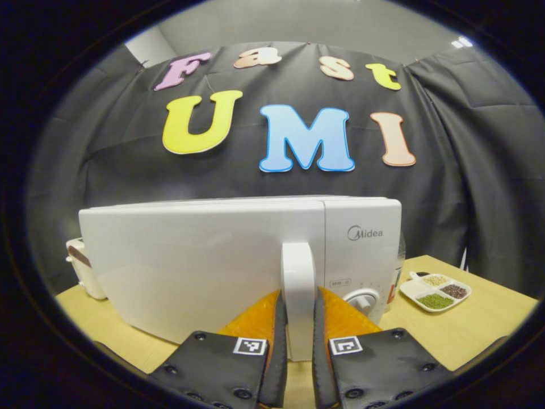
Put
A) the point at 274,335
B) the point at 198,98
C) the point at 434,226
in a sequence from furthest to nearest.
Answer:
the point at 198,98 → the point at 434,226 → the point at 274,335

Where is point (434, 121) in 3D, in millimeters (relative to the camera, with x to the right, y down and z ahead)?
(854, -532, 584)

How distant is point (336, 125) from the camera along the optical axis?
633mm

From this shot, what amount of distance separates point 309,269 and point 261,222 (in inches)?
2.15

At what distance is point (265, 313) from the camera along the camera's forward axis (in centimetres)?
10.3

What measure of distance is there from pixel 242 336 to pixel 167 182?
0.66 metres

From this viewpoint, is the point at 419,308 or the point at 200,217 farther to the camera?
the point at 419,308

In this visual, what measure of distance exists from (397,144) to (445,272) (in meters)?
0.62

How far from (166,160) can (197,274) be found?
0.63m

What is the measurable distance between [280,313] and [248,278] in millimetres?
52

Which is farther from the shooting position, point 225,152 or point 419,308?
point 225,152

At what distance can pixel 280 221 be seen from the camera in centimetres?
14.2

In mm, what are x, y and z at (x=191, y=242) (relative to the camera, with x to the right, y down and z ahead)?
(-73, 37, 145)

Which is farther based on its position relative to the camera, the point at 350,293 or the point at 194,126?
the point at 194,126

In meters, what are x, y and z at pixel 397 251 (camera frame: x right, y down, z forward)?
(0.120, 0.053, 0.141)

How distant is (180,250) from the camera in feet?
0.48

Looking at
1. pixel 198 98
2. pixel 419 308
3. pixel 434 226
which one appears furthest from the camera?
pixel 198 98

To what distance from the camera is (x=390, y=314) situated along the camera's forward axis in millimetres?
255

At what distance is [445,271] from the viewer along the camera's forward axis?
0.32 m

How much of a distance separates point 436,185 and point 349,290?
0.80 metres

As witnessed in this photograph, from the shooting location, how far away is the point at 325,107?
25.42 inches

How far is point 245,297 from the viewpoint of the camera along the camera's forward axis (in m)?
0.15

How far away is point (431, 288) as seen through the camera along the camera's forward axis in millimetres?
273
